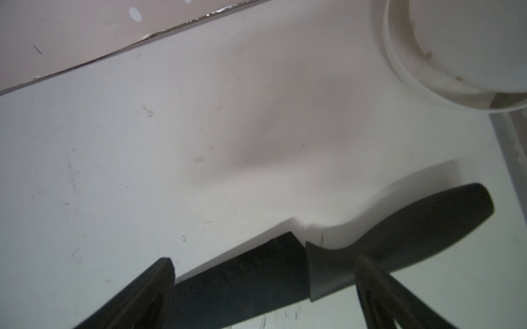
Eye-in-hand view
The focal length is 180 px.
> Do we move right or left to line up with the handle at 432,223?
right
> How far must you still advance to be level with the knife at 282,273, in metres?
0.029 metres
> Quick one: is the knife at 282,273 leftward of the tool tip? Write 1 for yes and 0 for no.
0
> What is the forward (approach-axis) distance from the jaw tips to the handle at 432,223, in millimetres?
27 millimetres
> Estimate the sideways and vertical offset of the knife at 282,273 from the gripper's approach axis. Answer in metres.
right by 0.015 metres; down by 0.045 metres
